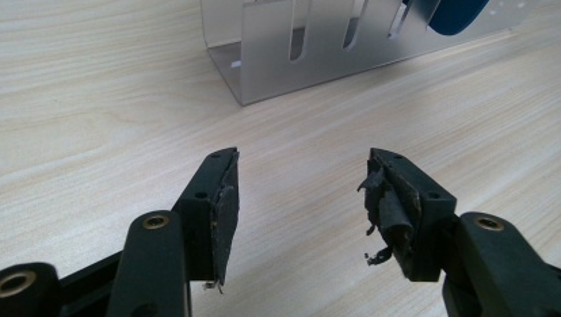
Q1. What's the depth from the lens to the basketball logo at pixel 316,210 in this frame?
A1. I don't see a basketball logo.

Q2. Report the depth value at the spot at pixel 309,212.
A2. 15.3 cm

